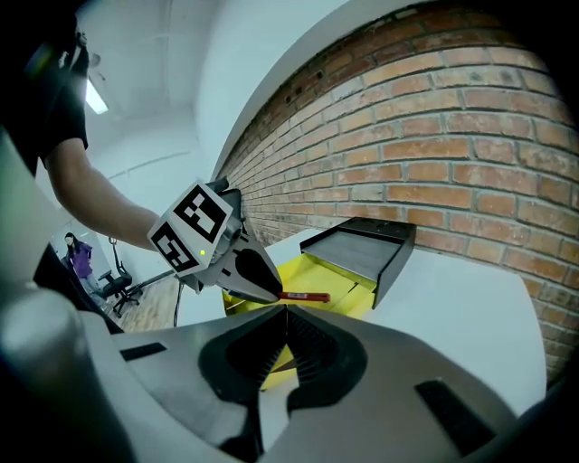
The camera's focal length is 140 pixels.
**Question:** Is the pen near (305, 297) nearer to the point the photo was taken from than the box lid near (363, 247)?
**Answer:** yes

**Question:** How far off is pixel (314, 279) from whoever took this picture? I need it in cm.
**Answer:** about 30.2 cm

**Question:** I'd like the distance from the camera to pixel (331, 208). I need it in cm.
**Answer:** about 52.8 cm

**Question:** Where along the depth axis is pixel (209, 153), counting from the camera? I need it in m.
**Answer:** about 1.447 m

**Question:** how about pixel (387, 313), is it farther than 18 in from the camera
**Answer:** no

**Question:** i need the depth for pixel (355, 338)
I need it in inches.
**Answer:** about 1.9 in

